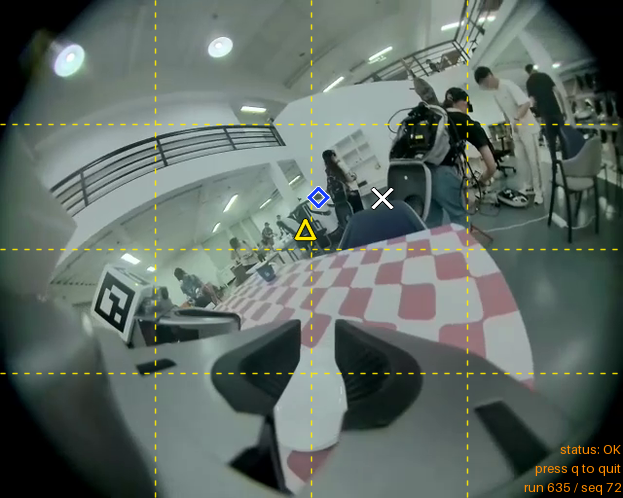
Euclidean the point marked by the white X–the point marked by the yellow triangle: 186 cm
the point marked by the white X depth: 307 cm
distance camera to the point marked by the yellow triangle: 277 cm
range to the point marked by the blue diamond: 297 cm
